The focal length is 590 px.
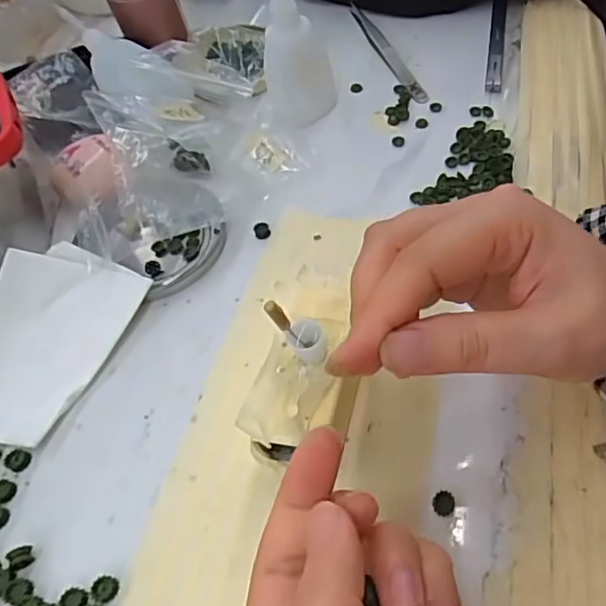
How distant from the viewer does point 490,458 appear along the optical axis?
0.818 ft

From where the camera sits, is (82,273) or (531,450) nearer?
(531,450)

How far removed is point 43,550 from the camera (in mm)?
275

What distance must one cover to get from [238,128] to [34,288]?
0.495 ft

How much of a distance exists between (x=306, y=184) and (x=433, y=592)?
0.754 ft

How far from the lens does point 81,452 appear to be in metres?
0.296

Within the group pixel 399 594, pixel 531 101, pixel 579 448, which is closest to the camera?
pixel 399 594

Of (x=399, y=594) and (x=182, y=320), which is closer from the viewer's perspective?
(x=399, y=594)

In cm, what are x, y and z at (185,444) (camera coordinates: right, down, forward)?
(-4.6, 6.0, 28.7)

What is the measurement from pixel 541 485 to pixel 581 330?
0.295 feet

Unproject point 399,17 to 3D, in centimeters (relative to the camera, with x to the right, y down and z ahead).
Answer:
(7.8, -22.8, 43.8)

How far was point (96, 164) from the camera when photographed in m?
0.363

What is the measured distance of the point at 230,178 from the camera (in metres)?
0.367

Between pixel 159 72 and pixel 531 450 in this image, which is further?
pixel 159 72

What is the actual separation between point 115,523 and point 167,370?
66mm

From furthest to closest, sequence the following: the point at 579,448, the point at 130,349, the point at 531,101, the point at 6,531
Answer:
the point at 531,101, the point at 130,349, the point at 6,531, the point at 579,448

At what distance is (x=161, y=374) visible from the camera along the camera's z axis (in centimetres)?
30.7

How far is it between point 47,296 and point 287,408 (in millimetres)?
148

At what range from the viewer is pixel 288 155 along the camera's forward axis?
36.5 centimetres

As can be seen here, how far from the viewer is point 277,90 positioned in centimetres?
38.0

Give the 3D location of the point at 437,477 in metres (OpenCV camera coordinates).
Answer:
(0.060, 0.072, 0.251)

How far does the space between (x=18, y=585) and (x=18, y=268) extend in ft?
0.461

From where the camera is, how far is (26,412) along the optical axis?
0.306 m
